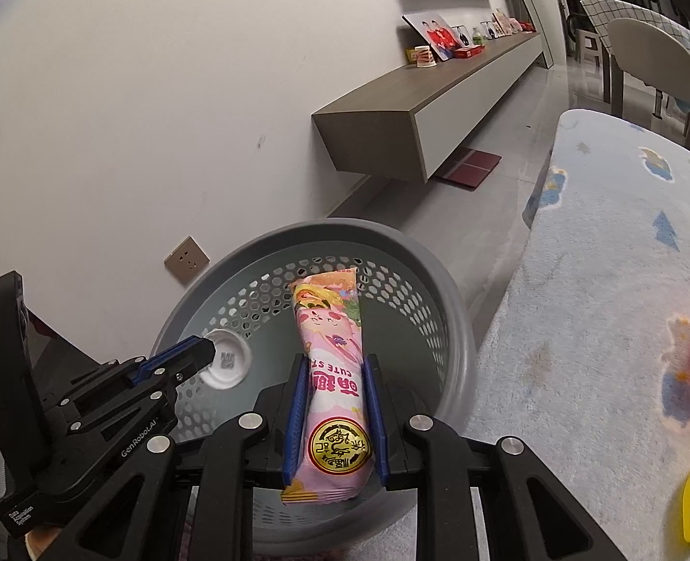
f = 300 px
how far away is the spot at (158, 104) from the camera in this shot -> Estimated at 0.473 m.
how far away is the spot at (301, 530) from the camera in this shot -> Estimated at 0.109 m.
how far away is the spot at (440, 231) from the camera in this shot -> Estimated at 0.865 m.
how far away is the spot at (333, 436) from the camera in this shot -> Estimated at 0.080 m.
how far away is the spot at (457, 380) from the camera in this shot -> Estimated at 0.139 m.
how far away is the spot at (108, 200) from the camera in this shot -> Estimated at 0.471 m.
